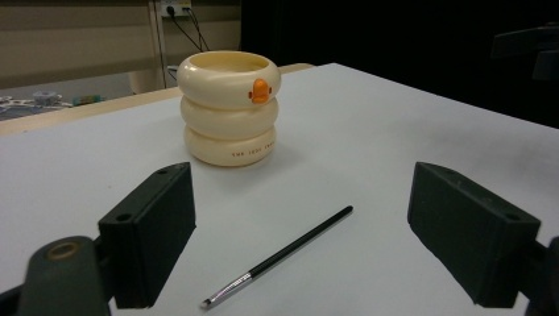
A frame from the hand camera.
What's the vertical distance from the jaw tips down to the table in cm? 10.7 centimetres.
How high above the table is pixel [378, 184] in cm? 0.0 centimetres.
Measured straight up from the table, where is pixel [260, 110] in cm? 6.2 centimetres.
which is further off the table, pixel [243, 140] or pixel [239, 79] Pixel [239, 79].
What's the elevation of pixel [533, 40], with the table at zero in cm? 13.8 centimetres.
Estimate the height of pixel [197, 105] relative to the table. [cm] 6.2 centimetres.
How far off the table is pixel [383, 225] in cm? 0.0 centimetres.
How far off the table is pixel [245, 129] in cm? 4.6 centimetres.
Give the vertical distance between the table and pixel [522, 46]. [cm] 13.1 centimetres.
